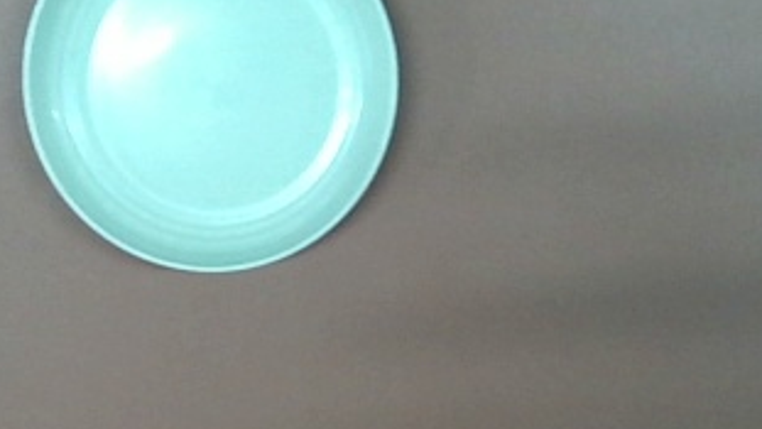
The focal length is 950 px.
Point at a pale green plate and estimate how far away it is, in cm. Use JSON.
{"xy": [207, 40], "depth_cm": 51.7}
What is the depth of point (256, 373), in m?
0.575
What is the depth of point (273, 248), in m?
0.531
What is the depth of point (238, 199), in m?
0.539
